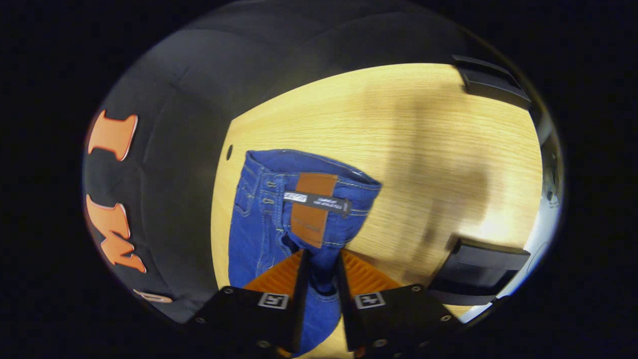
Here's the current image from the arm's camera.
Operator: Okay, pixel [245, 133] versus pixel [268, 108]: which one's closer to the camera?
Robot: Pixel [268, 108]
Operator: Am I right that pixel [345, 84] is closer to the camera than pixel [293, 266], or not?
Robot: No
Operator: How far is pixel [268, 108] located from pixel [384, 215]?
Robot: Approximately 33.2 cm
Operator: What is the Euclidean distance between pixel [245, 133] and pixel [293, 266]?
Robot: Approximately 39.5 cm
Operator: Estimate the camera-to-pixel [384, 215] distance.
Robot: Approximately 11.9 cm
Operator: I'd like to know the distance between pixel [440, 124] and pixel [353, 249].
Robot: Approximately 14.1 cm
